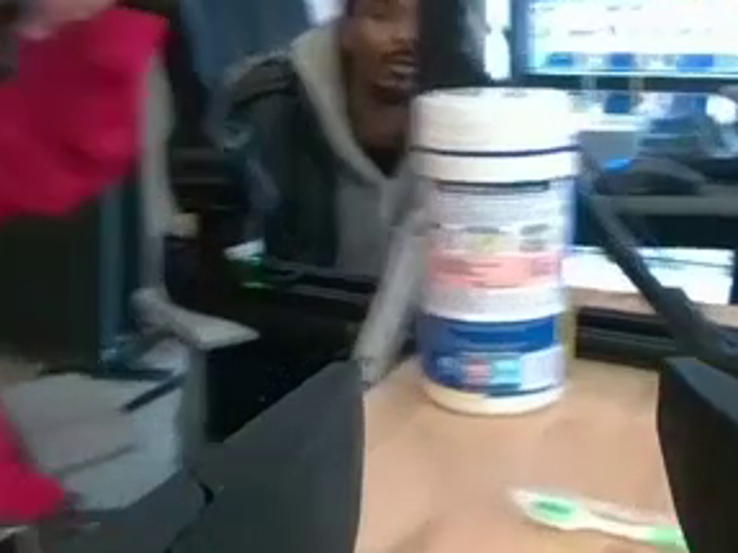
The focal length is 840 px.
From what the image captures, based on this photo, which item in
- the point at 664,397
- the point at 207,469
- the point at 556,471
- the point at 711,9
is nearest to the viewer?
the point at 207,469

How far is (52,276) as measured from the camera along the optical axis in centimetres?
270.6

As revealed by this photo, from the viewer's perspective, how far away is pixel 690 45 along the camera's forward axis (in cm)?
306.6

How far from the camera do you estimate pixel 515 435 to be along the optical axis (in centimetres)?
53.2

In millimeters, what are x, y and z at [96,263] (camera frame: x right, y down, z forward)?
(-845, -43, 2686)

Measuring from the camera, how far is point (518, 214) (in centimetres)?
51.8

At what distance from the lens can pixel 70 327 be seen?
9.019ft

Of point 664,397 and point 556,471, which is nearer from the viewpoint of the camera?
point 664,397

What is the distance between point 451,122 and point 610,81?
9.708 feet

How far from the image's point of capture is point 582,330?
0.671 metres

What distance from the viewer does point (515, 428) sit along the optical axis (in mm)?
543

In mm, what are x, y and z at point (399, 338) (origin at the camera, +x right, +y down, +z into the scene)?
(26, 47, 646)

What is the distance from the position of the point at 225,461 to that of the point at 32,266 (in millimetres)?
2819

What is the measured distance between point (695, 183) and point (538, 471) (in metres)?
0.554

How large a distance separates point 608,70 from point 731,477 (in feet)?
11.139

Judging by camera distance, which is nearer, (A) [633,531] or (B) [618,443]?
(A) [633,531]

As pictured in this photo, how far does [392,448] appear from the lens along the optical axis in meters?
0.525

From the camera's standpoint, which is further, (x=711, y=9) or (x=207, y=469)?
(x=711, y=9)

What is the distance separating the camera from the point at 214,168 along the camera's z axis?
791 mm

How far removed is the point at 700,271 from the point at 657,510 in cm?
52.8

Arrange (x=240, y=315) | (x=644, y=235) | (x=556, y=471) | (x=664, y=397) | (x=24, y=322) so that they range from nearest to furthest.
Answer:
(x=664, y=397), (x=556, y=471), (x=240, y=315), (x=644, y=235), (x=24, y=322)

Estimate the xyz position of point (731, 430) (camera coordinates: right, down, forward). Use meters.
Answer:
(0.037, 0.016, 0.081)

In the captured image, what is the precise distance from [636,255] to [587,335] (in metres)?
0.077
